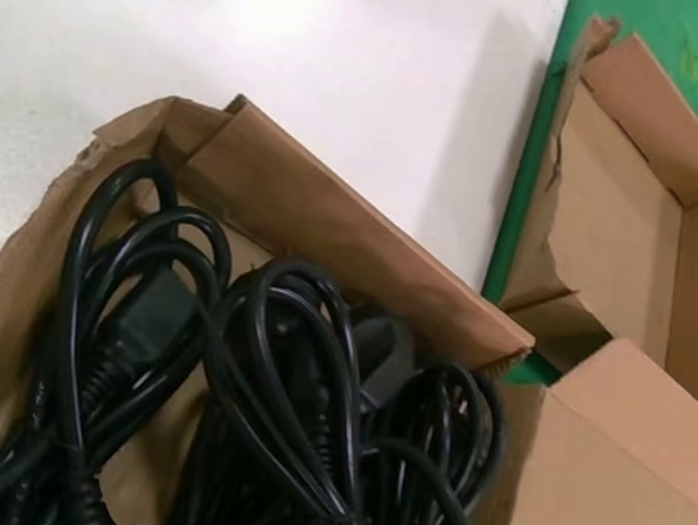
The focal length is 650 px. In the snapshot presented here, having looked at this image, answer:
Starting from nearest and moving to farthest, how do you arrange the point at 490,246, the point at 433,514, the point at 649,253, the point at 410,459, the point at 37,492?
1. the point at 37,492
2. the point at 410,459
3. the point at 433,514
4. the point at 490,246
5. the point at 649,253

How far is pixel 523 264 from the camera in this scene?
1.157 ft

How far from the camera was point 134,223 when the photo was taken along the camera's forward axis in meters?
0.24

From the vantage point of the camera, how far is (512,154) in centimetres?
42.8

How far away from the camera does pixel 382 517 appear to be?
24.8cm

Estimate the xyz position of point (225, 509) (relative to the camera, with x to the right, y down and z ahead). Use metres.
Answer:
(-0.043, 0.086, 0.225)

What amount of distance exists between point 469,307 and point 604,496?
4.78 inches

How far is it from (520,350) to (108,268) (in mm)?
185

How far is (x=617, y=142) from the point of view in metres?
0.51

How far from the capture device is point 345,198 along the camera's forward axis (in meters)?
0.26

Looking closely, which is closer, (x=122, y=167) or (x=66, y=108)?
(x=122, y=167)

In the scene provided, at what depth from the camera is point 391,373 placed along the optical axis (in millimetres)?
253

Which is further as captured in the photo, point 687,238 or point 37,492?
point 687,238

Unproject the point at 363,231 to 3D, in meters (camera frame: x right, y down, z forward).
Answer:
(0.007, -0.012, 0.267)

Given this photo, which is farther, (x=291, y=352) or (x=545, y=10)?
(x=545, y=10)

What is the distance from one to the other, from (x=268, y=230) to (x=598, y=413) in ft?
0.62

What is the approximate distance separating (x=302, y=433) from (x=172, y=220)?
0.10m

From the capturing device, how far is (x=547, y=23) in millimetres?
504

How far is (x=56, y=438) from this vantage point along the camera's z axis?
19.6cm

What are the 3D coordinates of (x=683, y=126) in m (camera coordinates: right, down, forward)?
(0.264, -0.108, 0.491)

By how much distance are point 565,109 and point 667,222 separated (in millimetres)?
199

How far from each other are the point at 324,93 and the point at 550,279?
0.15m

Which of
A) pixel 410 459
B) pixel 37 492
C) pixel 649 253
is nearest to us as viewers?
pixel 37 492
